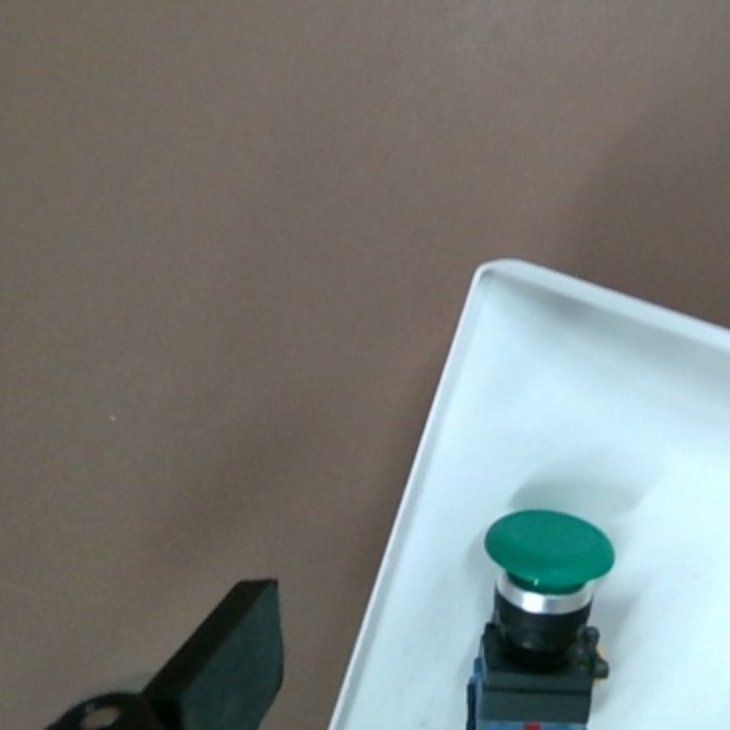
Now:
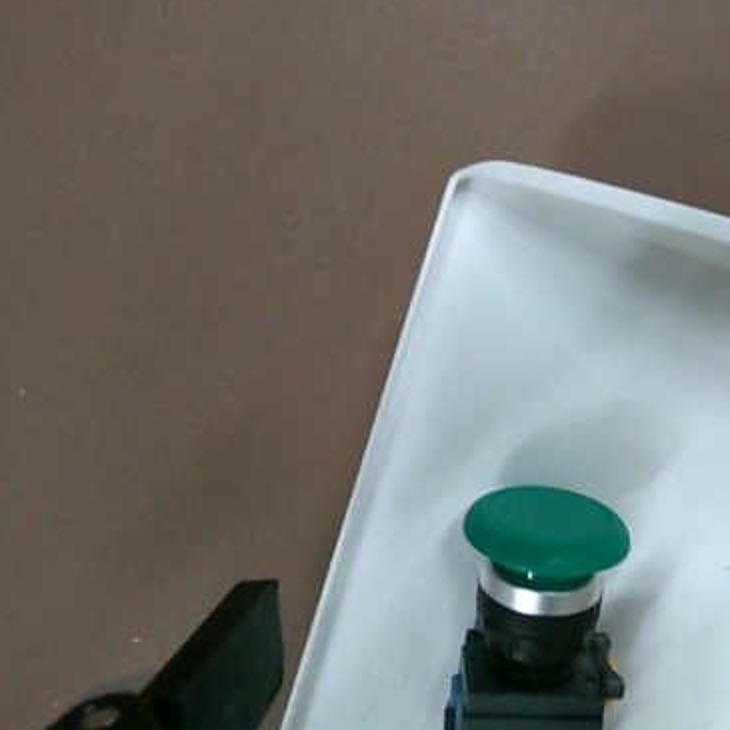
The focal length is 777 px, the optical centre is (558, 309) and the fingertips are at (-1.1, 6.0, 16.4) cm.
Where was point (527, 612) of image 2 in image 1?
[534, 611]
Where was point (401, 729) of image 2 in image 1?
[432, 700]
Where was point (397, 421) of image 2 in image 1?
[431, 457]
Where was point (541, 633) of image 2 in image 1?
[544, 626]
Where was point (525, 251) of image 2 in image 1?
[536, 326]
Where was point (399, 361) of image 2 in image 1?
[434, 412]
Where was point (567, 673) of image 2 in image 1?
[564, 658]
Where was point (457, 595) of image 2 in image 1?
[478, 596]
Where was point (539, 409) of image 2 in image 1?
[545, 449]
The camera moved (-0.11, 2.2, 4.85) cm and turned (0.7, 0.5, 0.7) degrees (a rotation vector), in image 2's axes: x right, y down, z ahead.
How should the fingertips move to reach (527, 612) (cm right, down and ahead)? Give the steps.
Same point in image 1: (534, 611)
Lens distortion: small, but there's too little parallax to triangulate reliably
Estimated depth ≈ 16.6 cm
Right of the camera = (x - centre x) * depth / focal length = (527 - 558) * 16.6 / 777 = -0.7 cm
Down from the camera = (y - centre y) * depth / focal length = (612 - 309) * 16.6 / 777 = 6.5 cm
From the fingertips = (right, down, depth) - fingertips = (-0.7, 6.5, 16.6) - (-1.1, 6.0, 16.4) = (0.4, 0.5, 0.2) cm
If I closed now, would that point be between the fingertips? yes
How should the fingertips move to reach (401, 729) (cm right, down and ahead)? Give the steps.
Same point in image 1: (432, 700)
Lens distortion: small
Without the rotation = (432, 700) rotated by (-0.7, -0.5, -0.7) degrees = (429, 714)
Shift in x = 429 - 401 = 28 px
Pixels from centre = 429 - 558 = -129 px
Depth = (focal length * move right - pixels from centre * move ahead) / shift = (777 * (-0.11) - (-129) * 4.85) / 28 = (-85.47 - (-625.65)) / 28 = 540.18 / 28 = 19.3 cm
Right of the camera = (x - centre x) * depth / focal length = (401 - 558) * 19.3 / 777 = -3.9 cm
Down from the camera = (y - centre y) * depth / focal length = (729 - 309) * 19.3 / 777 = 10.4 cm
From the fingertips = (right, down, depth) - fingertips = (-3.9, 10.4, 19.3) - (-1.1, 6.0, 16.4) = (-2.8, 4.4, 2.9) cm
If I closed now, would that point be between the fingertips? no
